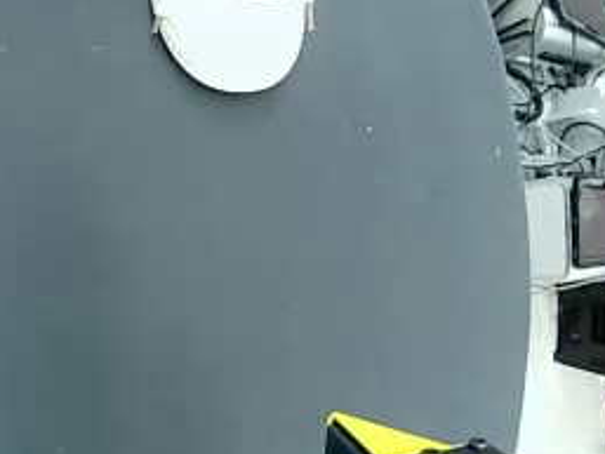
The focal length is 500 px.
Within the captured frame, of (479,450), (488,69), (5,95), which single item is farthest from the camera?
(488,69)

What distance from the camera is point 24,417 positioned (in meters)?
0.27

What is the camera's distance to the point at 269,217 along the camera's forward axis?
325 millimetres

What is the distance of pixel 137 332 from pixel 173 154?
0.12 m

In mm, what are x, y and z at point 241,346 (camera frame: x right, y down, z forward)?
(-38, 78, 317)

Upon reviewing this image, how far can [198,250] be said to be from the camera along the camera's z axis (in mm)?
310

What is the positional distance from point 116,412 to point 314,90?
25.4 cm

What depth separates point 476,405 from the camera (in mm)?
380

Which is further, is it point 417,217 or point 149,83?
point 417,217

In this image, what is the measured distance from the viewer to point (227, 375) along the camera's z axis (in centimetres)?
31.4

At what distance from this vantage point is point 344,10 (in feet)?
1.15

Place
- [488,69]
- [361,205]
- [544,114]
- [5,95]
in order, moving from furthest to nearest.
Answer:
[544,114], [488,69], [361,205], [5,95]

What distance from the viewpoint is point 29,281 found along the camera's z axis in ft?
0.90

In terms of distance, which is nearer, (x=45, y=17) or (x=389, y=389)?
(x=45, y=17)

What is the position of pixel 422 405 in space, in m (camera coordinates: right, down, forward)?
(0.099, 0.133, 0.362)

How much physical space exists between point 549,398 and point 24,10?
1713 millimetres

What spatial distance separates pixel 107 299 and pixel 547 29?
1155 millimetres

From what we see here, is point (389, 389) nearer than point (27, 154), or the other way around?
point (27, 154)

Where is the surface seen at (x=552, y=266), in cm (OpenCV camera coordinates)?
(59.1, 8.2, 105.6)

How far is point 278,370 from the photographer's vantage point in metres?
0.33

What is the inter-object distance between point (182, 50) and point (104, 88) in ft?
0.18

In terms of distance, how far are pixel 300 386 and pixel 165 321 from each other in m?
0.10

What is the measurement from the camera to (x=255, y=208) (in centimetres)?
32.2
